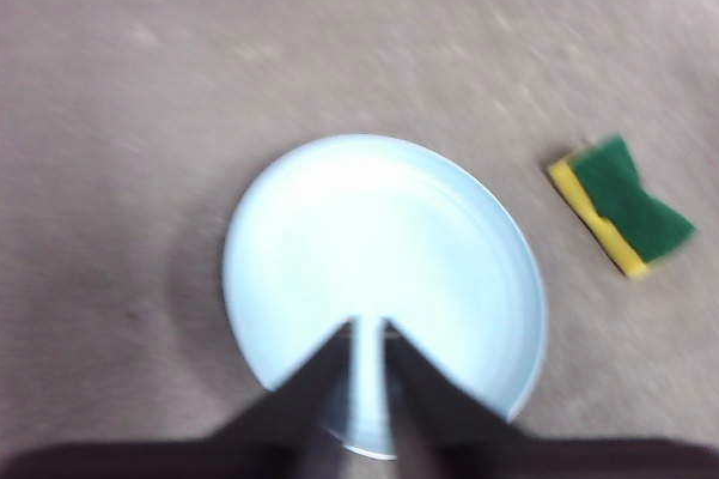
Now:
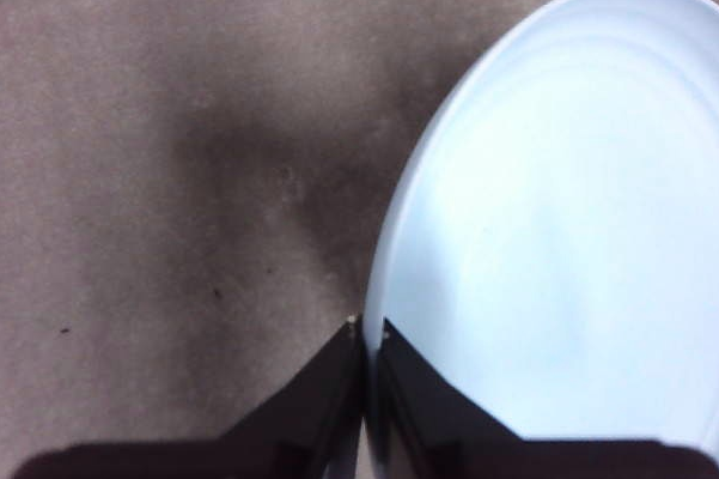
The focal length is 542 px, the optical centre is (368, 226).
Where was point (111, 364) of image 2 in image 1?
[16, 387]
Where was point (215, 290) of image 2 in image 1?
[135, 315]
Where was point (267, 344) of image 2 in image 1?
[185, 368]
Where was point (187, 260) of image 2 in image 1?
[107, 286]
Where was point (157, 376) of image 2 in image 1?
[66, 400]
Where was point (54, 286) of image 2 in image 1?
out of view
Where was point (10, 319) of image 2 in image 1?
out of view
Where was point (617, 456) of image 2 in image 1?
on the gripper
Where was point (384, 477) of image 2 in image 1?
on the gripper
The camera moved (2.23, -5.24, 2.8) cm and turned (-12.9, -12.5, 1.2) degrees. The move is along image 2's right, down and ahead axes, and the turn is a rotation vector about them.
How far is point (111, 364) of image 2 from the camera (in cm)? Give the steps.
Same point in image 1: (16, 387)
Lens distortion: small
Without the rotation = (16, 387) rotated by (12.9, 12.5, -1.2) degrees = (177, 256)
Parallax in y = 256 - 364 = -108 px
Pixels from centre = 256 - 226 = 30 px
Depth = (focal length * move down - pixels from centre * move ahead) / parallax = (542 * (-5.24) - 30 * 2.8) / (-108) = (-2840.08 - 84) / (-108) = -2924.08 / (-108) = 27.1 cm
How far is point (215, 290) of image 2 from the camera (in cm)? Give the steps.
Same point in image 1: (135, 315)
Lens distortion: small
Without the rotation = (135, 315) rotated by (12.9, 12.5, -1.2) degrees = (268, 193)
Parallax in y = 193 - 290 = -97 px
Pixels from centre = 193 - 226 = -33 px
Depth = (focal length * move down - pixels from centre * move ahead) / parallax = (542 * (-5.24) - (-33) * 2.8) / (-97) = (-2840.08 - (-92.4)) / (-97) = -2747.68 / (-97) = 28.3 cm
